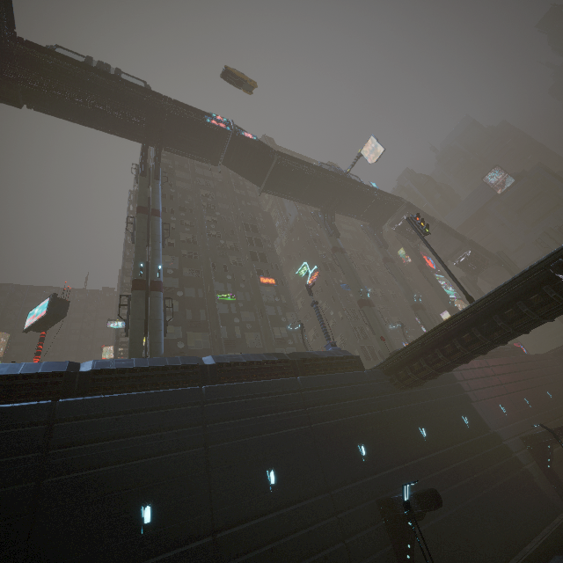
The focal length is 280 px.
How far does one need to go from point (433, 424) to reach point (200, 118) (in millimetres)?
37044

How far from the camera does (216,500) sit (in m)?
12.1

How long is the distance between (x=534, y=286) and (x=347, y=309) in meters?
27.1

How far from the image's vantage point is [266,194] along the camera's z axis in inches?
2564

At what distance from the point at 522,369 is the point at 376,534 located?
97.1ft

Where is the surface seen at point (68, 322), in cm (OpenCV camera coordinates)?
(-5219, 1001, 6888)

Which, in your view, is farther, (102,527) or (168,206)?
(168,206)

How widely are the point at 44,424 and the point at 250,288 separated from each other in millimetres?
26479

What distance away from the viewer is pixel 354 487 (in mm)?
14938

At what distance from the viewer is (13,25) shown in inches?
912

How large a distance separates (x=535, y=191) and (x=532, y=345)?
36.5 meters

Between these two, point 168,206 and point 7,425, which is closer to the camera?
point 7,425

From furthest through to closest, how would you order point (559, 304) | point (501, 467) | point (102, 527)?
1. point (501, 467)
2. point (559, 304)
3. point (102, 527)

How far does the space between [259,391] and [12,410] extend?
10.5 metres

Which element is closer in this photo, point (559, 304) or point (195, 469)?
point (195, 469)

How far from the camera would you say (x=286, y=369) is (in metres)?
18.2

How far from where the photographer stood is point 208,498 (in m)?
12.0

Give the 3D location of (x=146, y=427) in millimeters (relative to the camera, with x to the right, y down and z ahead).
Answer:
(-5940, 6443, 12383)

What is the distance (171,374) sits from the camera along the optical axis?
15016 mm

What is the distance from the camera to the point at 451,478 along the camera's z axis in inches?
717

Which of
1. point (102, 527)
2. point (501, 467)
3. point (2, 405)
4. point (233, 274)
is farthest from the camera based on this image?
point (233, 274)

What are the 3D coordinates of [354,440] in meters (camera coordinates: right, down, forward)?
(4.37, 9.55, 16.94)

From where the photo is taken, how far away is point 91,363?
13.8m
